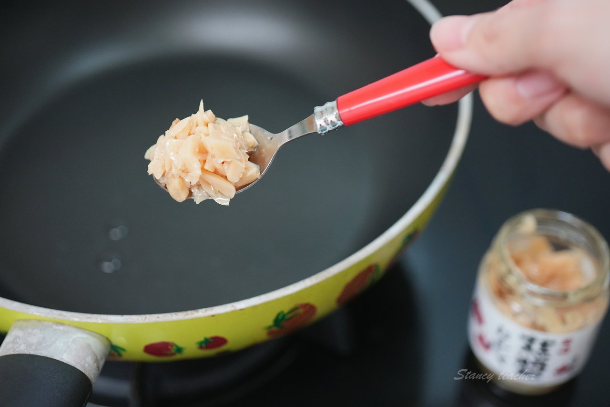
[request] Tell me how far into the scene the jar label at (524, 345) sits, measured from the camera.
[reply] About 0.381 m
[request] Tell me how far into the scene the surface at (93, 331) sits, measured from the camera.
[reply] About 0.343 m
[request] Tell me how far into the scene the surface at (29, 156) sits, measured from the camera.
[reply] About 0.512 m
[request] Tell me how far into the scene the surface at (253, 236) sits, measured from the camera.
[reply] About 0.467 m
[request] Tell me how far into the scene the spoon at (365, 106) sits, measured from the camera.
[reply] About 0.344 m
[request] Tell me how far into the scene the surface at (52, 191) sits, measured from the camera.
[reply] About 0.494 m
